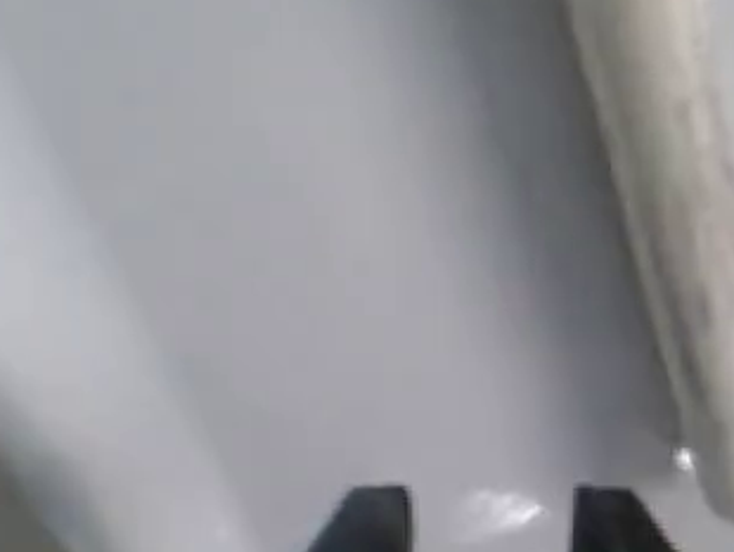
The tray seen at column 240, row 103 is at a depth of 13.0 cm.
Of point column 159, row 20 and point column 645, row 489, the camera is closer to point column 159, row 20.
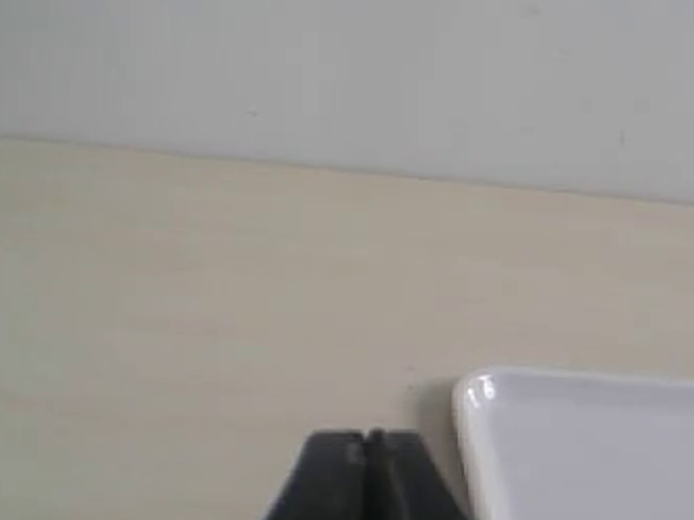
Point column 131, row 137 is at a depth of 66.9 cm.
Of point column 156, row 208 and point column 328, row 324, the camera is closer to point column 328, row 324.
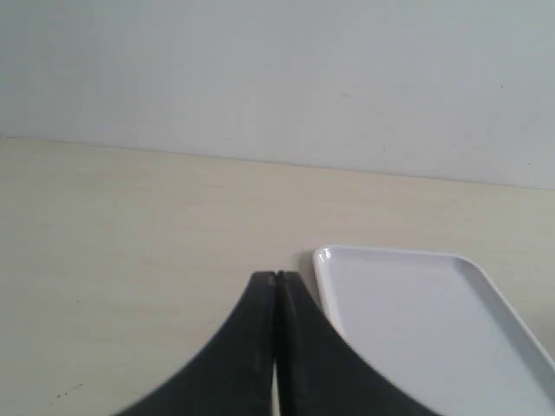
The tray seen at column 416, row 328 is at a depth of 39.6 cm.
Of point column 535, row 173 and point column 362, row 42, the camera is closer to point column 362, row 42.
